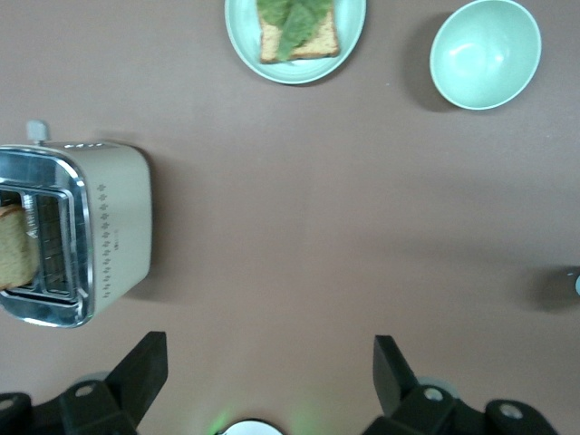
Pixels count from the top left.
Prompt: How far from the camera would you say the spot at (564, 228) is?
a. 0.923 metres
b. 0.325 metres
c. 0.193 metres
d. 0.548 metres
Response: d.

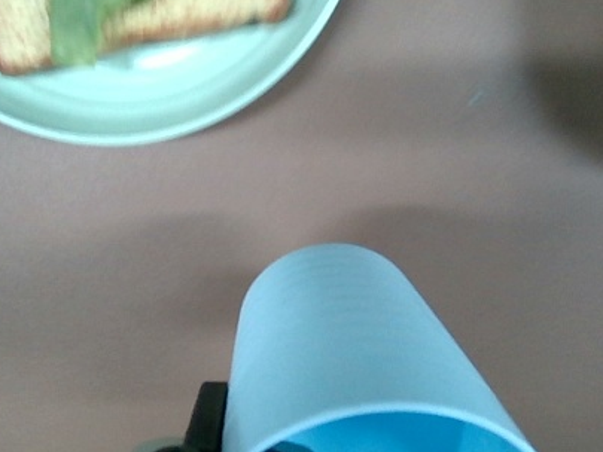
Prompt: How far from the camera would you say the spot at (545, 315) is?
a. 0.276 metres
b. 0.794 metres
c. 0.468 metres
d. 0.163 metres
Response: a.

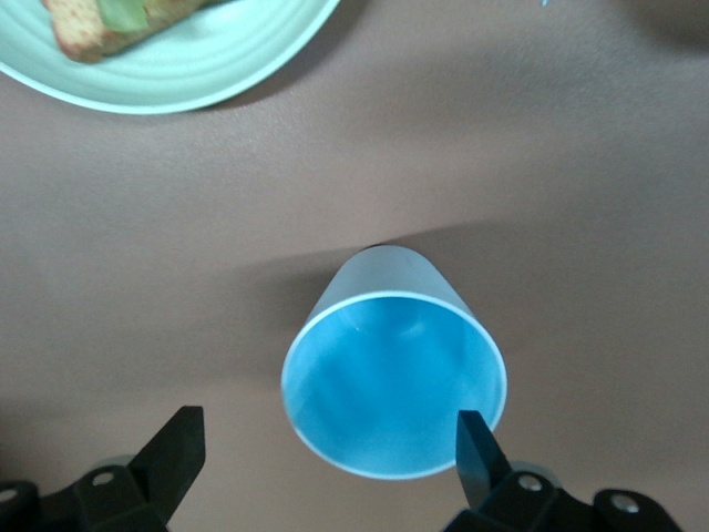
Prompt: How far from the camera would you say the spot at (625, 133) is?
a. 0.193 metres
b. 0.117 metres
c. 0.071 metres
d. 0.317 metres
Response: a.

